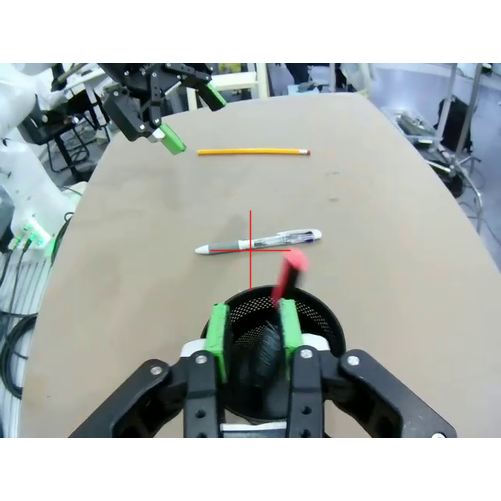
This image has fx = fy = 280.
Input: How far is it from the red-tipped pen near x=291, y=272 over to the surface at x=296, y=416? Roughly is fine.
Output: 98 millimetres
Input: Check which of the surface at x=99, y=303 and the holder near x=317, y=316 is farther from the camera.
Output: the surface at x=99, y=303
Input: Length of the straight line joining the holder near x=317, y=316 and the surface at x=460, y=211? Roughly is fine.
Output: 307 millimetres
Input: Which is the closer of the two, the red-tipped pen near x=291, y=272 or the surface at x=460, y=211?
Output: the red-tipped pen near x=291, y=272
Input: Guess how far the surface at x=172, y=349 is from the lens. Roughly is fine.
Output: 255 millimetres
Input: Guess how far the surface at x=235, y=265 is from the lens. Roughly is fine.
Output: 307 millimetres
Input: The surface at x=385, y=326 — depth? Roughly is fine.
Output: 243 millimetres
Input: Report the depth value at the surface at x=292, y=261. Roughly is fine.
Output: 157 millimetres
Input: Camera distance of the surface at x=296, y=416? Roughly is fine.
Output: 69 millimetres
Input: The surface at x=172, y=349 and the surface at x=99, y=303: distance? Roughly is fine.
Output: 117 millimetres
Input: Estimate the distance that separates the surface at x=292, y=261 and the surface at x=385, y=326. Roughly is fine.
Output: 148 millimetres
